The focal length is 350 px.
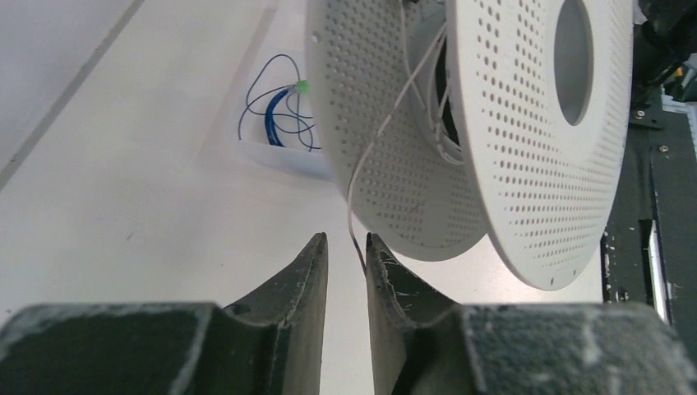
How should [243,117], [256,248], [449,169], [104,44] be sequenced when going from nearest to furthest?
[449,169] → [256,248] → [243,117] → [104,44]

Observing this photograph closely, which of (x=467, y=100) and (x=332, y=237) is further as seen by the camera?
(x=332, y=237)

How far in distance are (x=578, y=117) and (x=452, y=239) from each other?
0.281ft

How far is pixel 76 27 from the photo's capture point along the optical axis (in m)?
0.493

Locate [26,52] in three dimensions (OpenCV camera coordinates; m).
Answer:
(-0.405, -0.183, 0.440)

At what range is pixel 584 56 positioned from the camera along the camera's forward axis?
6.76 inches

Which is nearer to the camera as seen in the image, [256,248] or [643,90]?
[256,248]

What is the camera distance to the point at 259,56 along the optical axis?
0.516m

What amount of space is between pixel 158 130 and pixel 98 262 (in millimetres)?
177

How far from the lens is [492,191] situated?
0.356ft

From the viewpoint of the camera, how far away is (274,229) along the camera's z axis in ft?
1.331

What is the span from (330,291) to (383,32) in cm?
28.3

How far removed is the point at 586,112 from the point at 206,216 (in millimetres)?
377

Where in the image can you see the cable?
(350,210)

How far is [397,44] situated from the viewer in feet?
0.531

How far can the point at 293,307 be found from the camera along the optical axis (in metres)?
0.074

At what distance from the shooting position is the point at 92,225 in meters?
0.404

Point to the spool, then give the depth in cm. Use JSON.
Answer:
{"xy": [526, 164], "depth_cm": 12.3}

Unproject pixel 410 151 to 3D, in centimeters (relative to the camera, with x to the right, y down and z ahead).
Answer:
(2.9, -2.3, 17.2)
